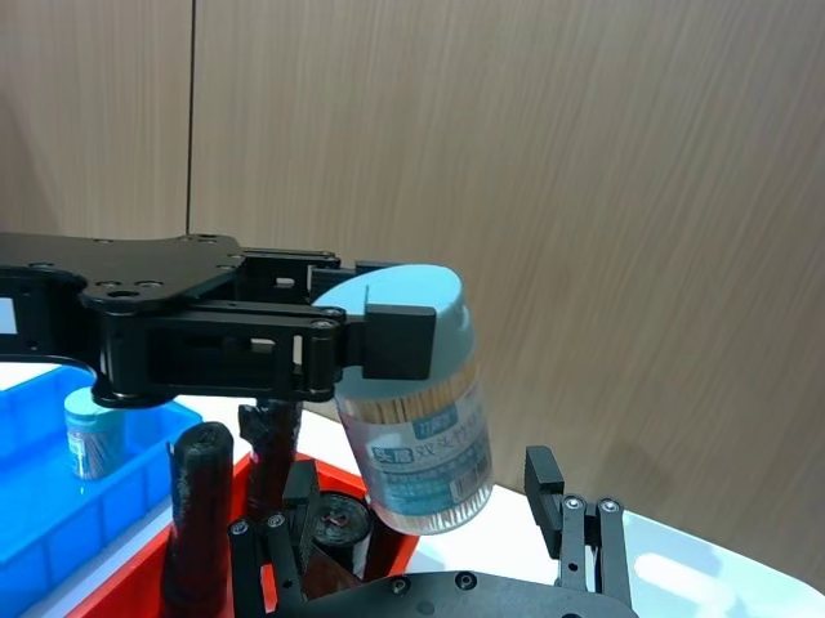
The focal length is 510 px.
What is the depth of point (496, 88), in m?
0.485
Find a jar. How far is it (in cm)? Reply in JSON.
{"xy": [420, 420], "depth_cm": 15.0}
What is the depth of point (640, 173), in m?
0.466
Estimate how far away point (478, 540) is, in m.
0.528
